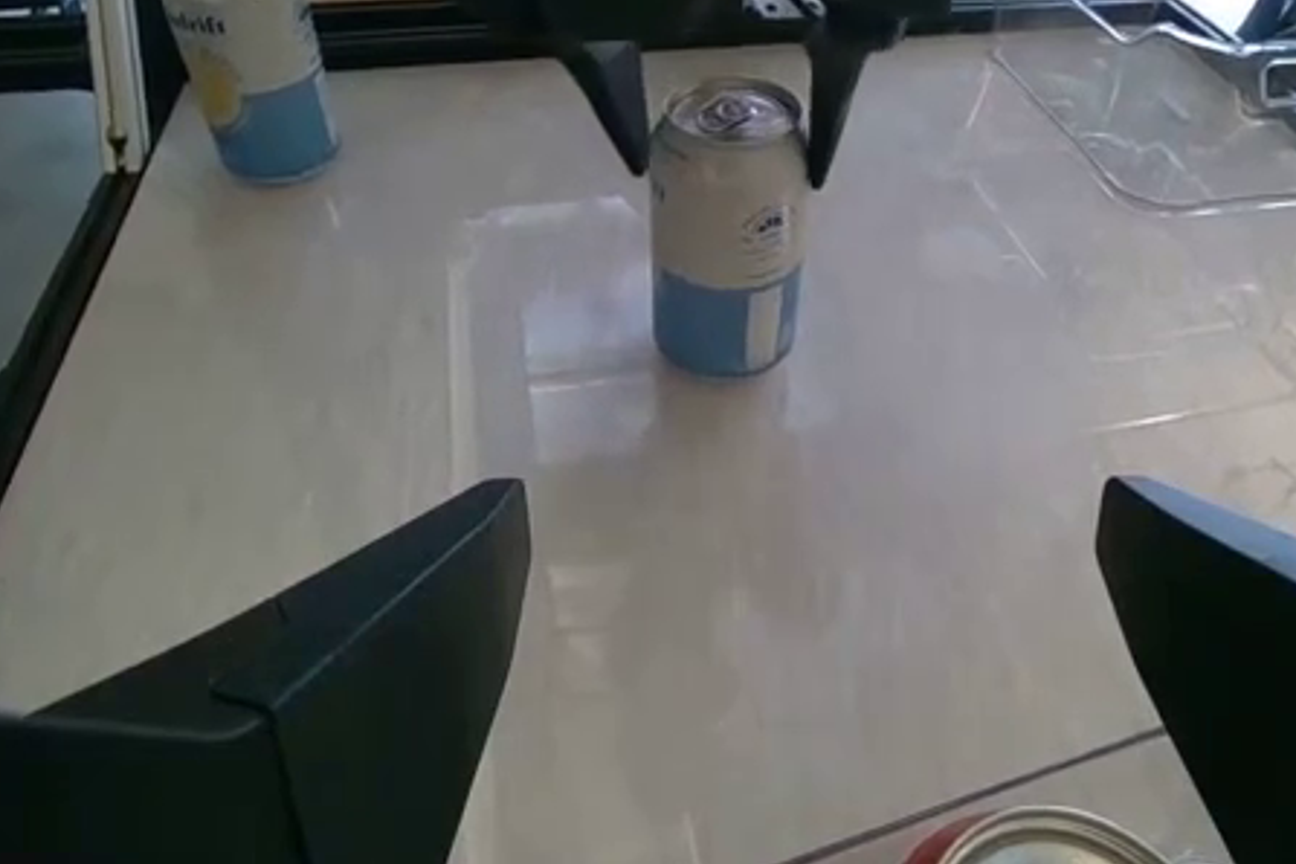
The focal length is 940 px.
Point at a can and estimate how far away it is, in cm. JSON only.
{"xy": [239, 10], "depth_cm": 46.1}
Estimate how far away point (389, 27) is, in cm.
65.3
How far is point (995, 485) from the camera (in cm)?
39.4
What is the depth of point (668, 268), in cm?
40.1
